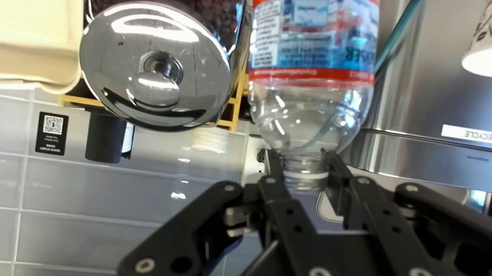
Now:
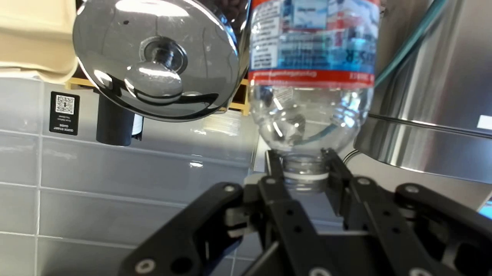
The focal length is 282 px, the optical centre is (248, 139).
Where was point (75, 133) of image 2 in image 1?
[62, 153]
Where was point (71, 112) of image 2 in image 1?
[59, 133]
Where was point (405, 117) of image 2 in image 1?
[379, 127]
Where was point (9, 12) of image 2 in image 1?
[14, 30]
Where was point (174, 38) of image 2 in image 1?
[172, 52]
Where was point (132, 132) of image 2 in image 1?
[122, 150]
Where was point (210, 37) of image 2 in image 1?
[205, 51]
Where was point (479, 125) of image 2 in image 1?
[442, 134]
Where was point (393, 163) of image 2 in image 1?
[371, 170]
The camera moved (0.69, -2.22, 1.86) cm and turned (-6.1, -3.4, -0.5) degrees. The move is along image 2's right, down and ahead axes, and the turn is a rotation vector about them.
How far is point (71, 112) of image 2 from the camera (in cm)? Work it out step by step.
Same point in image 1: (59, 133)
Lens distortion: small
With the camera's turn undone = (59, 133) rotated by (6.1, 3.4, 0.5) degrees = (81, 102)
Disparity in x = 81 - 71 = 10 px
Pixels from centre = 81 - 248 = -167 px
Depth = (focal length · move right - pixels from centre · move ahead) / disparity = (282 · 0.69 - (-167) · 1.86) / 10 = (194.58 - (-310.62)) / 10 = 505.2 / 10 = 50.5 cm
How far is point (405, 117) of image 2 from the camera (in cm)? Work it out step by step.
Same point in image 1: (379, 127)
Lens distortion: small
With the camera's turn undone = (379, 127) rotated by (6.1, 3.4, 0.5) degrees = (402, 97)
Disparity in y = 97 - 117 = -20 px
Pixels from centre = 97 - 139 = -42 px
Depth = (focal length · move down - pixels from centre · move ahead) / disparity = (282 · (-2.22) - (-42) · 1.86) / (-20) = (-626.04 - (-78.12)) / (-20) = -547.92 / (-20) = 27.4 cm
